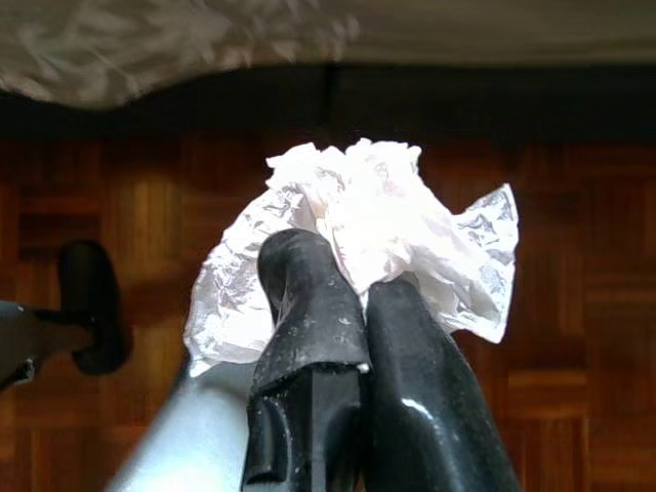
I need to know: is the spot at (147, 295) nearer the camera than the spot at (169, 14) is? No
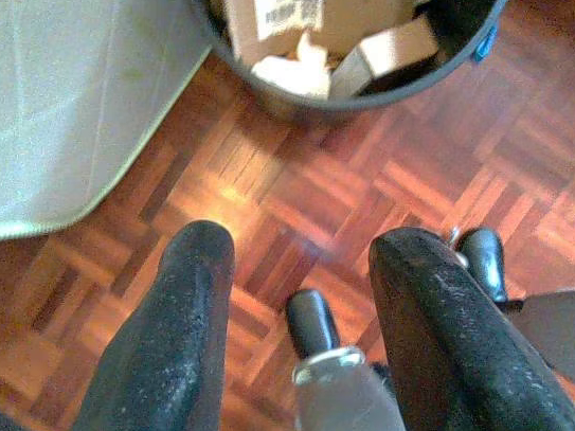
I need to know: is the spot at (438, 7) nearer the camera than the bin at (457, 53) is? No
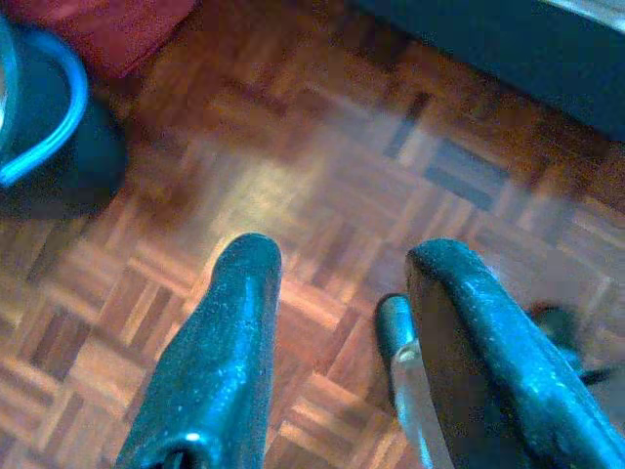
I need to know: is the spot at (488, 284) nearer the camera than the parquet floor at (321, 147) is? Yes
